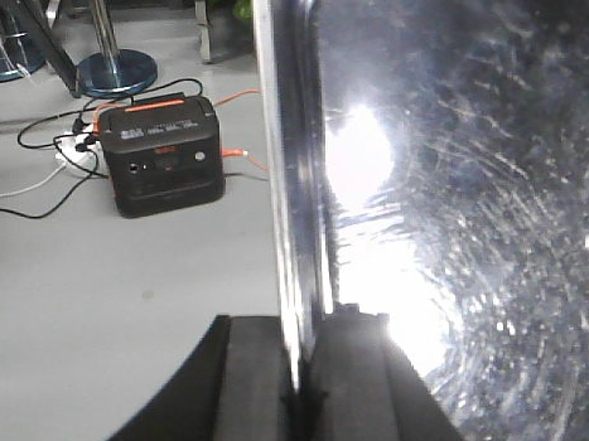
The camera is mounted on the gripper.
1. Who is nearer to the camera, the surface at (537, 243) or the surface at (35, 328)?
The surface at (537, 243).
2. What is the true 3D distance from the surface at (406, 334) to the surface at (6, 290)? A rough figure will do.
5 ft.
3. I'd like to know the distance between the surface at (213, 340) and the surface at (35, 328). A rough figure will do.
5 ft.
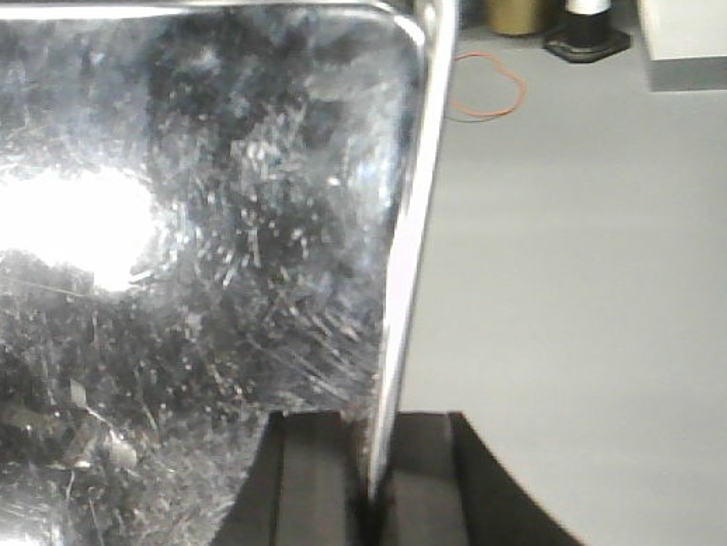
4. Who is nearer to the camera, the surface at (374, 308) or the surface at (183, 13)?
The surface at (374, 308).
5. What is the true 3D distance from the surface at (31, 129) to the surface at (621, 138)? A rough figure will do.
7 ft.
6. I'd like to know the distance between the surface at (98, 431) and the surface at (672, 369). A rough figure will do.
5 ft.
